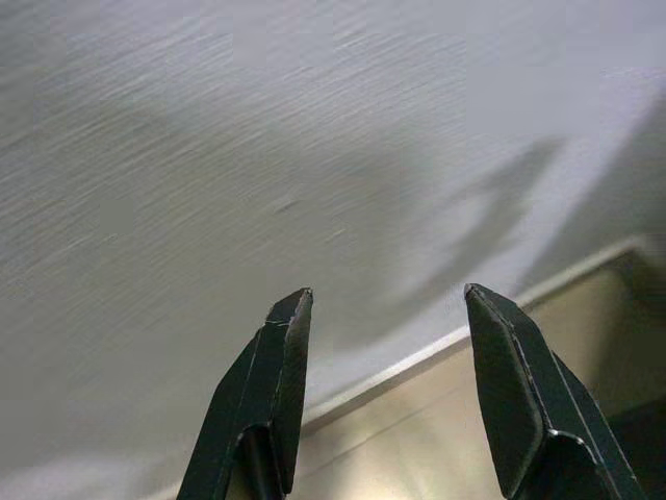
<question>At what distance from the camera does pixel (x=85, y=311) appear? Answer in a sentence.</question>
<answer>The range from the camera to pixel (x=85, y=311) is 9.0 in.</answer>
<question>the depth at pixel (x=330, y=92)? Answer in a sentence.</question>
<answer>By my estimate, pixel (x=330, y=92) is 7.8 in from the camera.</answer>
<question>depth of pixel (x=358, y=369)
Answer in a sentence.</question>
<answer>The estimated depth of pixel (x=358, y=369) from the camera is 24.9 in.</answer>
